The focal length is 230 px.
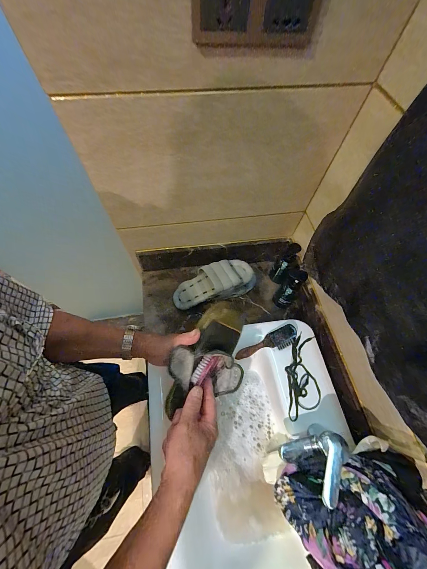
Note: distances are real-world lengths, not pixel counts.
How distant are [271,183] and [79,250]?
60.9cm

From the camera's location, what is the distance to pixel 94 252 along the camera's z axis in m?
0.72

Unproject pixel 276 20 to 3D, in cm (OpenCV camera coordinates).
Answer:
(10.0, -41.7, 35.7)

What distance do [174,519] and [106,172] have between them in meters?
0.61

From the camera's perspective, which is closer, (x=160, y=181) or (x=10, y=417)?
(x=10, y=417)

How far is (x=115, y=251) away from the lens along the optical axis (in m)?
0.72

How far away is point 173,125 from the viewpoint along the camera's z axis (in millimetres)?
461

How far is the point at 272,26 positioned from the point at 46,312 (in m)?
0.61

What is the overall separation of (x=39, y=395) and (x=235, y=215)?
23.81 inches

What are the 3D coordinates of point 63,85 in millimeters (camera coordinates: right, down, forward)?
(-243, -323, 366)

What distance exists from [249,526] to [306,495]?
21.2cm

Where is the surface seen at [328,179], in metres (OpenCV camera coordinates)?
(0.321, -0.293, 0.632)

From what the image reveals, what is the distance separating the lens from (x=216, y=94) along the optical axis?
0.43m

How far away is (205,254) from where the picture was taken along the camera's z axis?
2.660 feet

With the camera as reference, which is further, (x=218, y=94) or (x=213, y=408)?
(x=218, y=94)

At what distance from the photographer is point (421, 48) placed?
40.9cm

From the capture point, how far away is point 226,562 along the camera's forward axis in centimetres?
46.8

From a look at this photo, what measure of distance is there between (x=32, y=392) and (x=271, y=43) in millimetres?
634

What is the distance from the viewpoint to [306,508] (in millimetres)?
398

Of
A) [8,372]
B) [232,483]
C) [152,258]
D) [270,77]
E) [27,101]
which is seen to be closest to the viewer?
[8,372]

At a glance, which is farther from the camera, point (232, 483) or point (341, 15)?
point (232, 483)

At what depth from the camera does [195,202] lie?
2.083ft

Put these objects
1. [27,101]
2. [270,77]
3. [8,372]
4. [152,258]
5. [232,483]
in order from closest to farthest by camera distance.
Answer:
[8,372] < [27,101] < [270,77] < [232,483] < [152,258]
